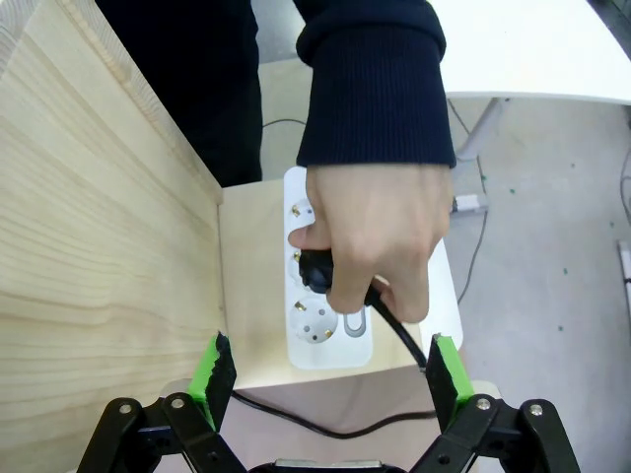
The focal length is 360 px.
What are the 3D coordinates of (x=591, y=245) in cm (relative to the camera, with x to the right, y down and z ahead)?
(123.7, 0.4, 126.7)

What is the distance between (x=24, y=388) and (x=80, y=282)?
5.2 cm

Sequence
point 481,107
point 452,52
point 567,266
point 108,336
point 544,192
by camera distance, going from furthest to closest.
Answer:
point 481,107, point 544,192, point 567,266, point 452,52, point 108,336

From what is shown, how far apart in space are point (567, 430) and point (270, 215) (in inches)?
60.54

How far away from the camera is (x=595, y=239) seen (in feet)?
4.17

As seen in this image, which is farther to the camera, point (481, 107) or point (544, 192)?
point (481, 107)

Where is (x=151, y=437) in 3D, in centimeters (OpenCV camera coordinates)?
(-4.7, 5.5, 8.5)

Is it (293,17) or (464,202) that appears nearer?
(464,202)

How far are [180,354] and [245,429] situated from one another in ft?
0.61

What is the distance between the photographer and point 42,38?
91 mm

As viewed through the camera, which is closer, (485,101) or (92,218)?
(92,218)

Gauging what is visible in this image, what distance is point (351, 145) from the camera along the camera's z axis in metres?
0.15

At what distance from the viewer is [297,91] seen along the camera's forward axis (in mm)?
1529

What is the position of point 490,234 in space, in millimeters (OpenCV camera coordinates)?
(691, -43, 1300)

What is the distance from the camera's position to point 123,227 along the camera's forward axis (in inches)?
6.29

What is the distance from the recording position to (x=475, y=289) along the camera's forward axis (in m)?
1.25

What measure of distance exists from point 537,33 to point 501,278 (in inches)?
38.49

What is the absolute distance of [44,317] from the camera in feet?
0.31

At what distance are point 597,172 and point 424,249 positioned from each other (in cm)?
184.5

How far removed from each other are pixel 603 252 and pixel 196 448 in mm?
1795

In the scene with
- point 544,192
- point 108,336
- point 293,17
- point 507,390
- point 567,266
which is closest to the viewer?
point 108,336

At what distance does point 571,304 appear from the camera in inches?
47.59

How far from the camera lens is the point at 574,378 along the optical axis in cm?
112.9
